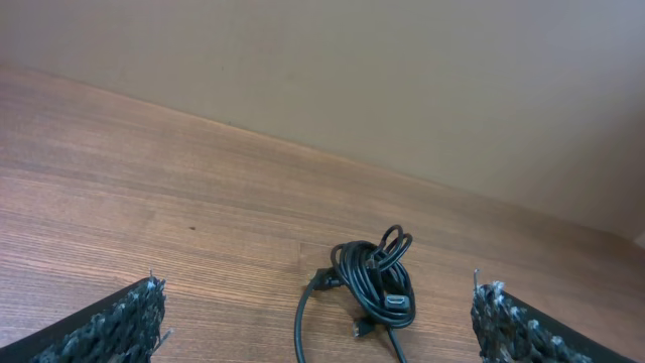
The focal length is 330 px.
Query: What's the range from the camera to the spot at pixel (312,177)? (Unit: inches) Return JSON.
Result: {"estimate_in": 21.1}
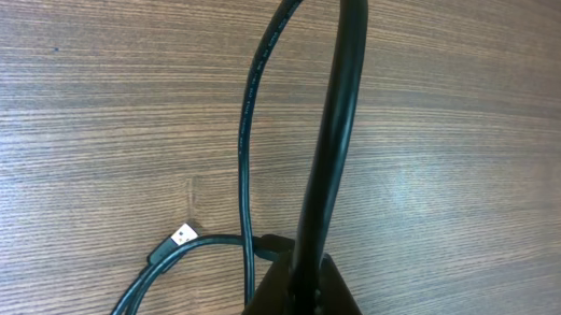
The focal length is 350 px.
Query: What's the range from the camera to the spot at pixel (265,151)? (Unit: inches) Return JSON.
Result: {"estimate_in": 9.7}
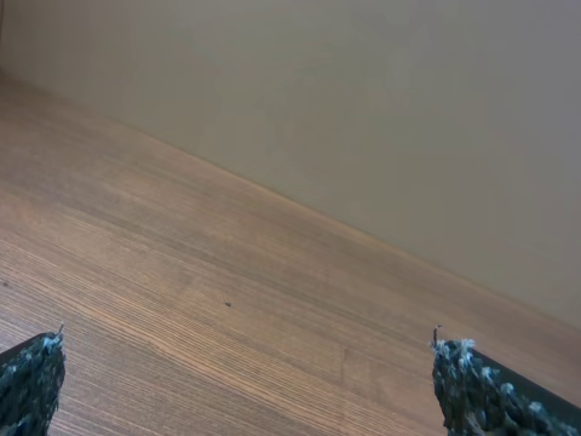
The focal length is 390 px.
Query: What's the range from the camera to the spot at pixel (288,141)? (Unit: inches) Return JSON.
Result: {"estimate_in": 23.9}
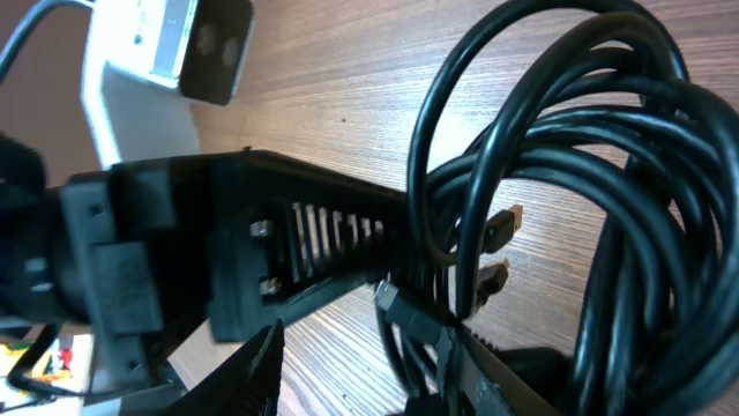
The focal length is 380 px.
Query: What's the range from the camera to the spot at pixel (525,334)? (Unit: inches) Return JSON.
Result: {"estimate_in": 10.7}
